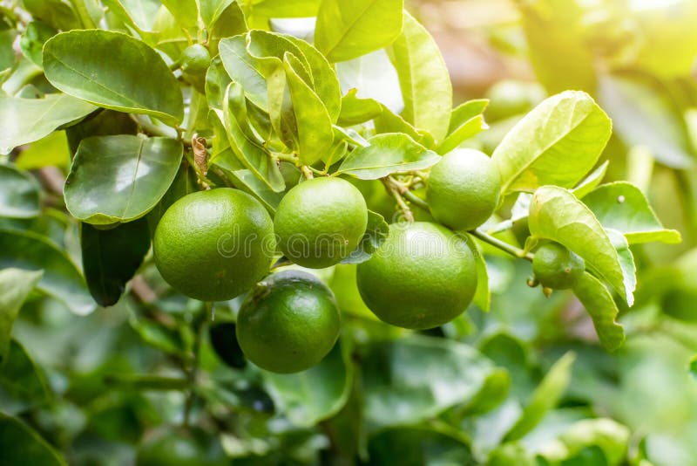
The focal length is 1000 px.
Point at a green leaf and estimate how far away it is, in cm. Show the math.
Location: (113, 73)
Edges: (43, 47), (183, 101)
Apparent size = sqrt((183 - 43)^2 + (101 - 47)^2) = 150 px
Actual size ≈ 5.8 cm
Depth = focal length * actual size / apparent size = 1000 * 5.8 / 150 = 38.7 cm
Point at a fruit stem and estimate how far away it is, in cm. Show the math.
Location: (501, 244)
Edges: (470, 230), (531, 259)
Apparent size = sqrt((531 - 470)^2 + (259 - 230)^2) = 68 px
Actual size ≈ 2.8 cm
Depth = focal length * actual size / apparent size = 1000 * 2.8 / 68 = 41.2 cm
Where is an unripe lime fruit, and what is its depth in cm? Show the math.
Location: (418, 277)
Edges: (361, 293), (474, 259)
Apparent size = sqrt((474 - 361)^2 + (293 - 259)^2) = 118 px
Actual size ≈ 4.6 cm
Depth = focal length * actual size / apparent size = 1000 * 4.6 / 118 = 39.0 cm
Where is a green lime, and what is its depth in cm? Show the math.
Location: (214, 243)
Edges: (155, 262), (273, 226)
Apparent size = sqrt((273 - 155)^2 + (262 - 226)^2) = 123 px
Actual size ≈ 4.6 cm
Depth = focal length * actual size / apparent size = 1000 * 4.6 / 123 = 37.4 cm
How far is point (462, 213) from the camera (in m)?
0.393
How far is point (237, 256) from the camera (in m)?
0.371
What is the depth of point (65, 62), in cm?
38.0
